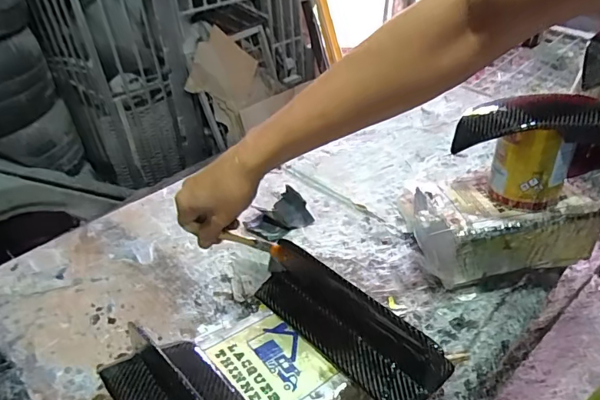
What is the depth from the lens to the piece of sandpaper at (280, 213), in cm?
78.0
